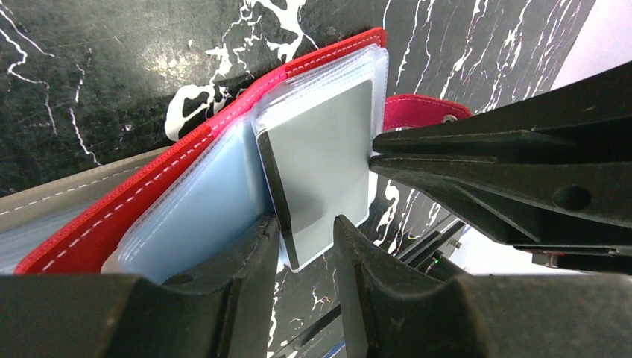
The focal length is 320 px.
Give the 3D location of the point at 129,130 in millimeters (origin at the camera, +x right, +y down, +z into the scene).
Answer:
(-55, -16, 97)

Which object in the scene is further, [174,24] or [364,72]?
[364,72]

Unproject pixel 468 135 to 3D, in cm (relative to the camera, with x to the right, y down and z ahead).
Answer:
(6.4, -1.9, 12.9)

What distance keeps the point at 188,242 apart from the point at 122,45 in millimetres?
58

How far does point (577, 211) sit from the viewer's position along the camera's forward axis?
0.10m

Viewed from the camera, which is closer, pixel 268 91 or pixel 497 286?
pixel 497 286

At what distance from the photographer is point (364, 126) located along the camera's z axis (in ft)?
0.46

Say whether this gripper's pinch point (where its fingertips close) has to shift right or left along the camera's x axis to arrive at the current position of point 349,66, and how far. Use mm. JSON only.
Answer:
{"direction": "right", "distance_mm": 18}

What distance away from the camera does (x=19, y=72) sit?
7.4 cm

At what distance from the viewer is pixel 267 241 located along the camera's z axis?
0.11m

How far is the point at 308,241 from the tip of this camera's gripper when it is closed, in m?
0.01

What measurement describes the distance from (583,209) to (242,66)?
121 mm

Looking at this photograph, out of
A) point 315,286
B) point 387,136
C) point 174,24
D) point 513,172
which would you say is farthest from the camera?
point 315,286

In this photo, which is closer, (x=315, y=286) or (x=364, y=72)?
(x=364, y=72)

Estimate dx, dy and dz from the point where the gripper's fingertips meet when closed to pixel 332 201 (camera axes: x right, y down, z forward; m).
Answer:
(0.013, -0.008, 0.005)

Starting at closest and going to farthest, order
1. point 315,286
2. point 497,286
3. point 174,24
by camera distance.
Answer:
point 497,286, point 174,24, point 315,286

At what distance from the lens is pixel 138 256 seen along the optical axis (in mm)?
85

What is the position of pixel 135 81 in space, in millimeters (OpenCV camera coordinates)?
(-50, -29, 92)

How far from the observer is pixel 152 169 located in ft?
0.28

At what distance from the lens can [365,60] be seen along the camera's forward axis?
0.13 m

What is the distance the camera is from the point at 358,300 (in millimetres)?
74

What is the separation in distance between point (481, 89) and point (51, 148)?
30.2 cm

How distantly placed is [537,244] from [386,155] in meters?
0.08

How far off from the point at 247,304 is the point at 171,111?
6.5cm

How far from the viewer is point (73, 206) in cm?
9.3

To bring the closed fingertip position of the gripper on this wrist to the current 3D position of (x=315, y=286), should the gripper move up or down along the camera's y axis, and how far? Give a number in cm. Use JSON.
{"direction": "down", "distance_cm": 6.0}
